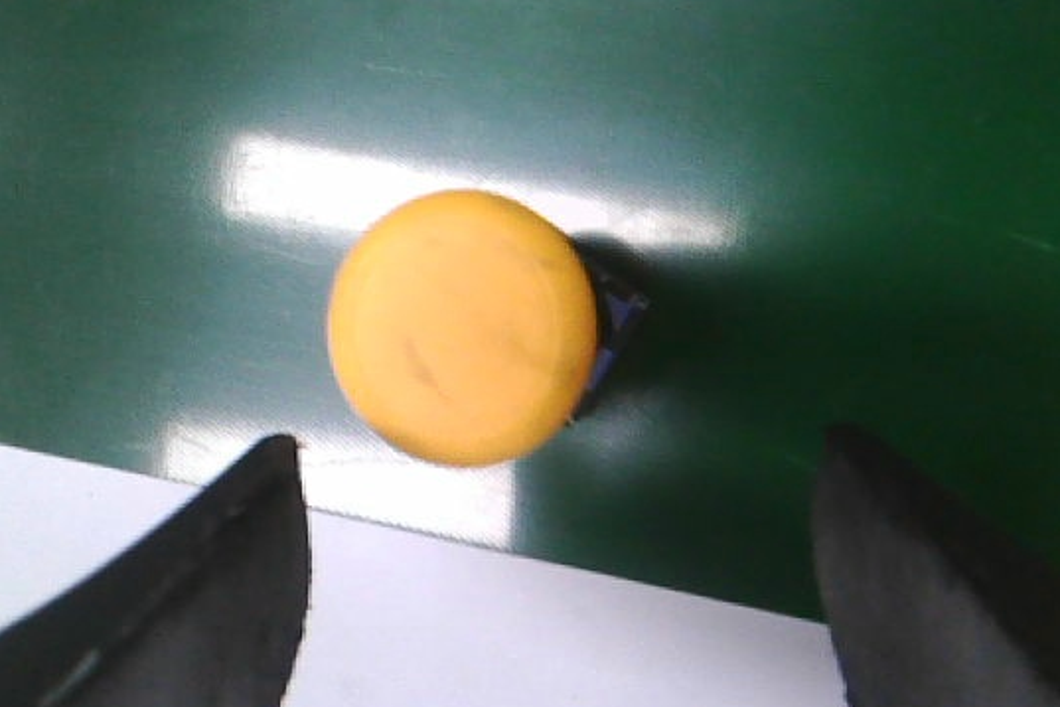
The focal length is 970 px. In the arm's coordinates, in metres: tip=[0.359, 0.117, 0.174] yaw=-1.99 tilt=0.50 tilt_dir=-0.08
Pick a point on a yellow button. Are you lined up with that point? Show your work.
Yellow button: pixel (460, 311)
Spot straight below the gripper: (655, 438)
Error right in the picture: about -0.016 m
Error up in the picture: about 0.024 m
Picture right, in the arm's axes = (cos(yaw), sin(yaw)) = (cos(-1.99), sin(-1.99)) = (-0.407, -0.913)
Picture up, in the arm's axes = (-sin(yaw), cos(yaw)) = (0.913, -0.407)
Move = error right * picture right + error up * picture up = -0.016 * (-0.407, -0.913) + 0.024 * (0.913, -0.407) = (0.028, 0.005) m
Goal = tip + move = (0.359, 0.117) + (0.028, 0.005) = (0.387, 0.122) m
Length of the move = sqrt(0.028^2 + 0.005^2) = 0.028 m
Lined up (within 0.02 m)? 0.028 >= 0.02, so no
